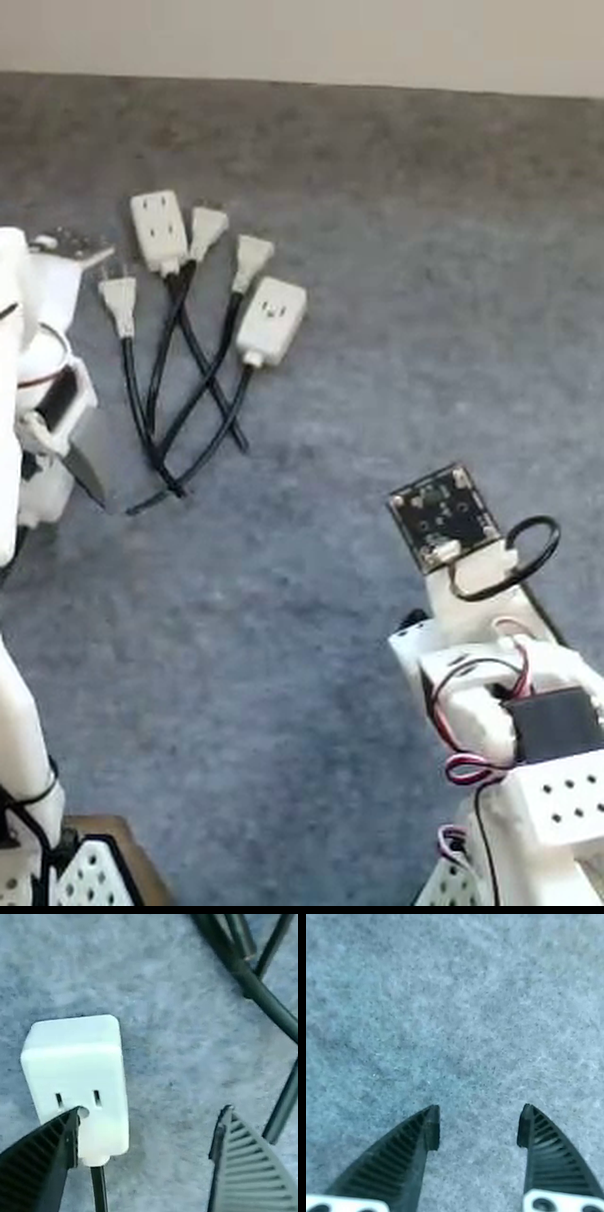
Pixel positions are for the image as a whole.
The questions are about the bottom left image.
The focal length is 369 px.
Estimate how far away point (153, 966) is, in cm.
13.2
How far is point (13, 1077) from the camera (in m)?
0.154
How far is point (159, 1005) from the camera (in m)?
0.140
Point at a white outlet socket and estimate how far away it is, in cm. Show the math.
Pixel: (75, 1083)
Opposite edges: (32, 1097), (125, 1087)
Apparent size = √((125 − 32)² + (1097 − 1087)²) = 94 px
True size ≈ 3.4 cm
Distance = focal length × true size / apparent size = 369 × 3.4 / 94 = 13.3 cm
